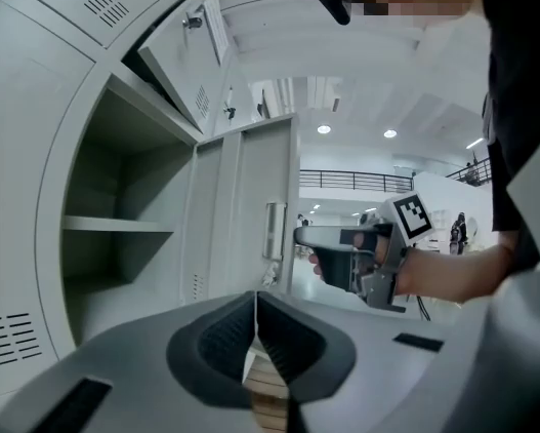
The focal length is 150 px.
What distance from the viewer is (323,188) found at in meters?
5.547

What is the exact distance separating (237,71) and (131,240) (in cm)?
75.6

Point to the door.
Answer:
[252, 209]

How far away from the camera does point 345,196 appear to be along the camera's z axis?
5190 mm

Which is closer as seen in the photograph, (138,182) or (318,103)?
(138,182)

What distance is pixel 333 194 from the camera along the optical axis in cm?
538.7

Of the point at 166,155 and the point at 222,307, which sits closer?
the point at 222,307

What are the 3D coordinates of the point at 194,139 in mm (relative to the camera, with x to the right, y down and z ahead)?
(-180, -188, 321)

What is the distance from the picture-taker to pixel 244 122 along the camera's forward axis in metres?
0.624

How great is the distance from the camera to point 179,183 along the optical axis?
357mm

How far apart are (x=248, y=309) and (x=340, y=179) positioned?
6086mm

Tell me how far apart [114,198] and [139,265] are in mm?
286

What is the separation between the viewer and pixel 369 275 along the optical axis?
0.169 m

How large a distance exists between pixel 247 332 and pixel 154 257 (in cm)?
40.5

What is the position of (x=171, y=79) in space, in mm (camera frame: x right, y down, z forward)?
(-164, -240, 181)

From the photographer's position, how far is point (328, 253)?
0.219 metres

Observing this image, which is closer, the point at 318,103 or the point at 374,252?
the point at 374,252

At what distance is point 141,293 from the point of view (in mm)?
357
